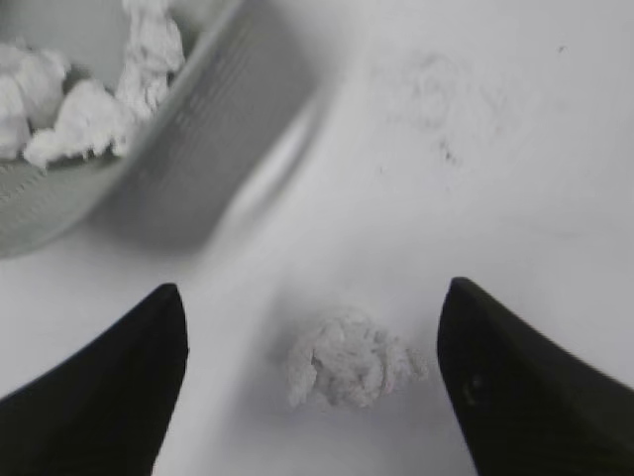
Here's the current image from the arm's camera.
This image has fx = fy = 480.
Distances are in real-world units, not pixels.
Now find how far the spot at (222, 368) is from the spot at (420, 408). 81 millimeters
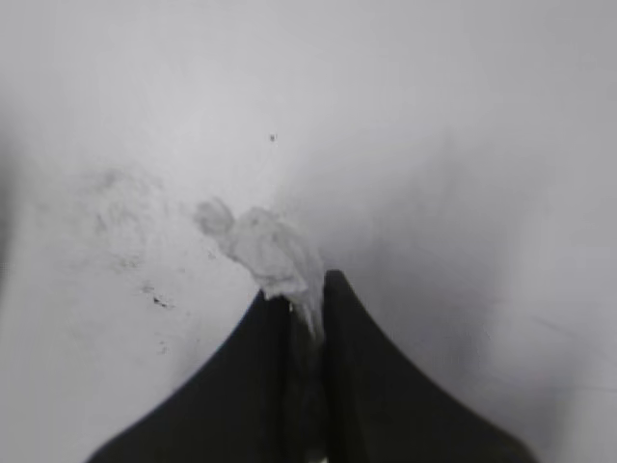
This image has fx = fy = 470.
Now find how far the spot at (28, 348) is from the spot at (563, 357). 178 millimeters
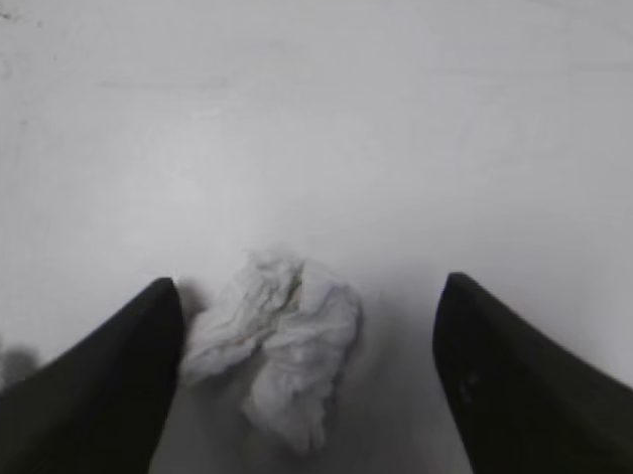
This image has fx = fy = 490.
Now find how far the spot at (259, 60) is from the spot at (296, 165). 30 millimeters
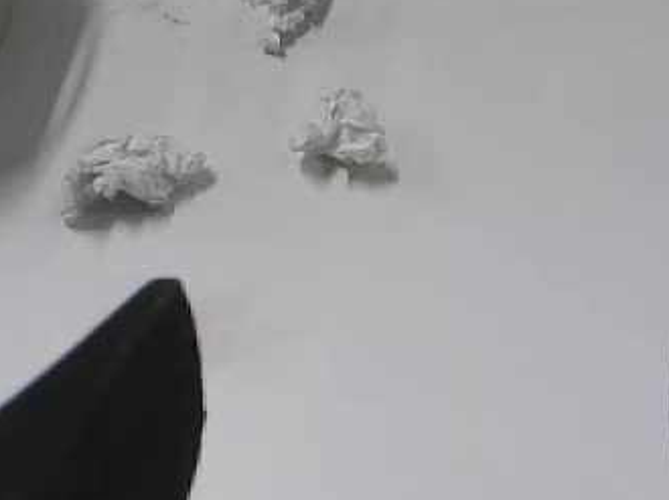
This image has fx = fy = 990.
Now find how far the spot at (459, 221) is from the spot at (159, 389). 281 millimeters
